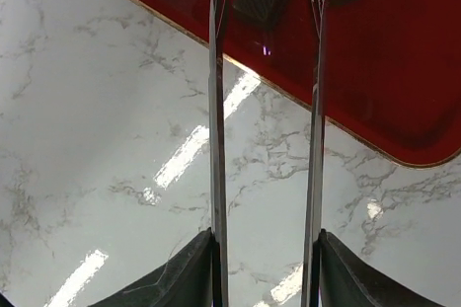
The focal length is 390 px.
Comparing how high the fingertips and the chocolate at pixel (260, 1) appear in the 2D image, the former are lower.
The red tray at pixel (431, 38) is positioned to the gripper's right.
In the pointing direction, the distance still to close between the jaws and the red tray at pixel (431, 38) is 13 cm.
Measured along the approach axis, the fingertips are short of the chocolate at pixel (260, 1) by 14 cm.
